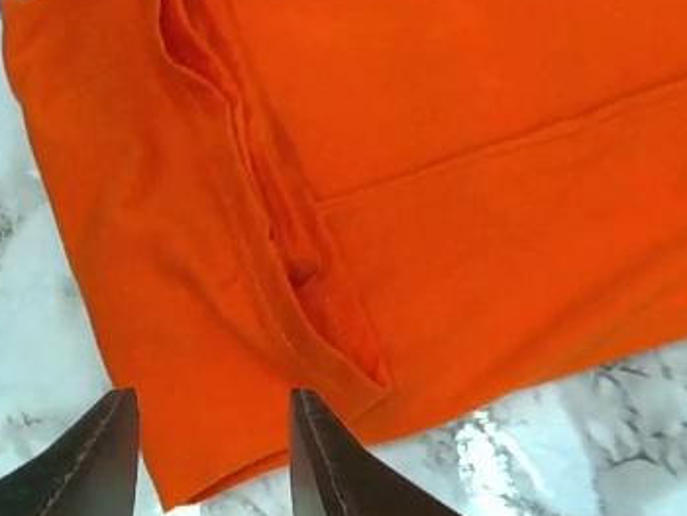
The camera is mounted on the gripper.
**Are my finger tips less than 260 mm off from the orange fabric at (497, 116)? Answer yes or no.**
Yes

